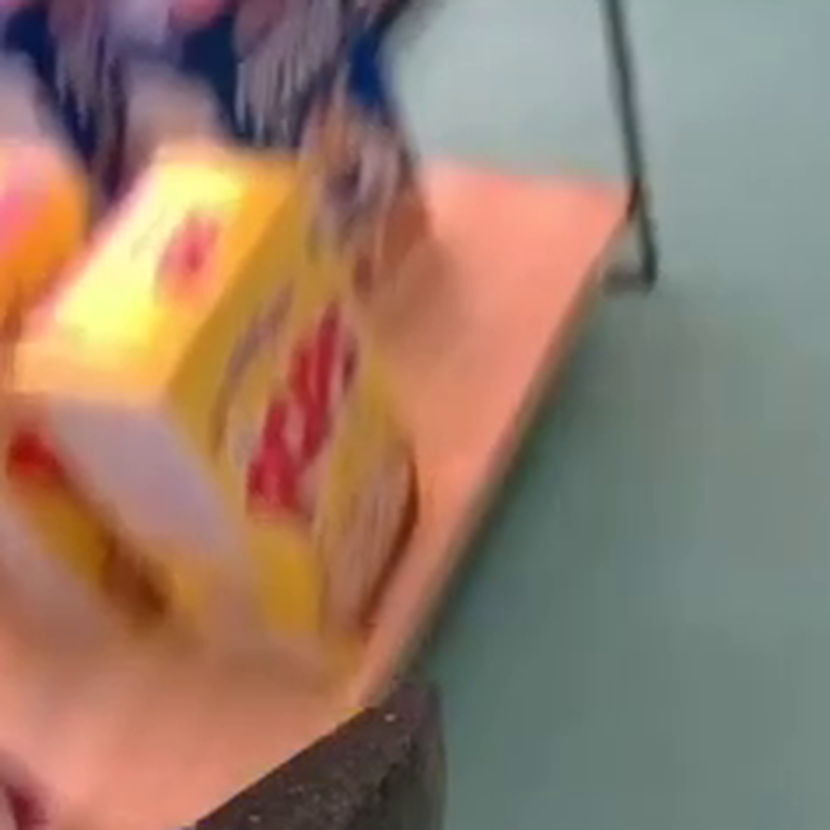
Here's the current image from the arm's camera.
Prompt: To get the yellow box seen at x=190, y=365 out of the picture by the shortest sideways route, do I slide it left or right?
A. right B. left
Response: B

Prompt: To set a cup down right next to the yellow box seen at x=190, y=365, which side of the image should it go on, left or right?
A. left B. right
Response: A

